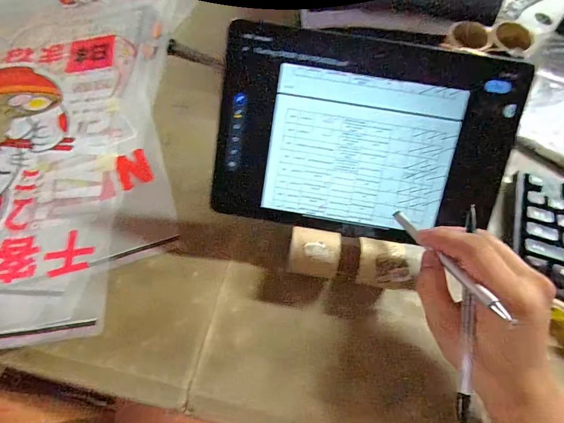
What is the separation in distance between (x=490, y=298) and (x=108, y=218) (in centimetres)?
34.8

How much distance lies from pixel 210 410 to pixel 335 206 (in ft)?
0.664

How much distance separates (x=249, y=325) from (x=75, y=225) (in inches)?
8.35

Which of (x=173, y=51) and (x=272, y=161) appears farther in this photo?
(x=173, y=51)

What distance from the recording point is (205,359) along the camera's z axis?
288mm

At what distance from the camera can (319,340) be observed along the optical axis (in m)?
0.301

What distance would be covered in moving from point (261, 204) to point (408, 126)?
14.4 centimetres

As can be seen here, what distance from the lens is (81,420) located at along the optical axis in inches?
26.20

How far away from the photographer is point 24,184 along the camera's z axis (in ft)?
1.226

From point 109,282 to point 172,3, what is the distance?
0.436 m

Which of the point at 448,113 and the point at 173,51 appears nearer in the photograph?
the point at 448,113

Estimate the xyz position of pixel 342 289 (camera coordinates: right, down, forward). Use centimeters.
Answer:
(5.7, 7.4, 31.7)

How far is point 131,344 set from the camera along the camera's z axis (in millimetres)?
297

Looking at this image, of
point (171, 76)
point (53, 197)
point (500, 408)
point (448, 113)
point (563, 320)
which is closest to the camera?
point (500, 408)

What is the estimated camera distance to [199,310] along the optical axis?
1.007ft

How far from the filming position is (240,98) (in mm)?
286

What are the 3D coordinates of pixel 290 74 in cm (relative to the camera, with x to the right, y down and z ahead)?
(0.7, -11.4, 27.9)

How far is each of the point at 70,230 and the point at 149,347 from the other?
0.153 metres

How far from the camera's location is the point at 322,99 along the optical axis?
28.5cm

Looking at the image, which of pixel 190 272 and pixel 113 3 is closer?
pixel 190 272

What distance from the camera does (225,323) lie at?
30.1 centimetres

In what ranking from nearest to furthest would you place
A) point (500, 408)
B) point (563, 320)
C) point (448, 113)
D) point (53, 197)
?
point (500, 408) → point (448, 113) → point (563, 320) → point (53, 197)

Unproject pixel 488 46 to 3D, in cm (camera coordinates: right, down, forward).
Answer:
(21.2, -16.9, 34.5)
